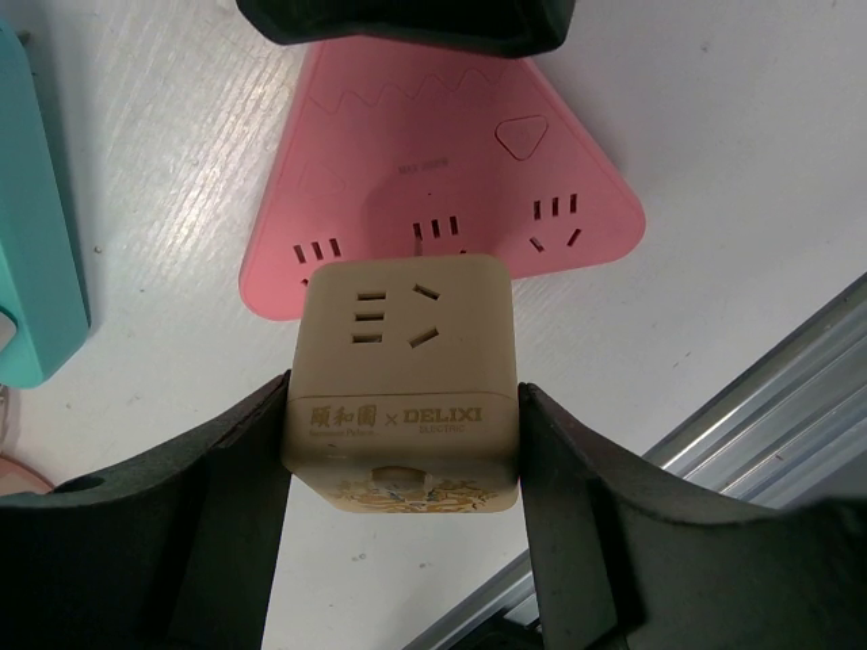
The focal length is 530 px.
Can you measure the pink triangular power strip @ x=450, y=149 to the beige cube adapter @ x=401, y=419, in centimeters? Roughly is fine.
9 cm.
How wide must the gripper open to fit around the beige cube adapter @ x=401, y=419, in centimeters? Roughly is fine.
5 cm.
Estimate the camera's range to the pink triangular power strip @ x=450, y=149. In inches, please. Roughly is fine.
7 in.
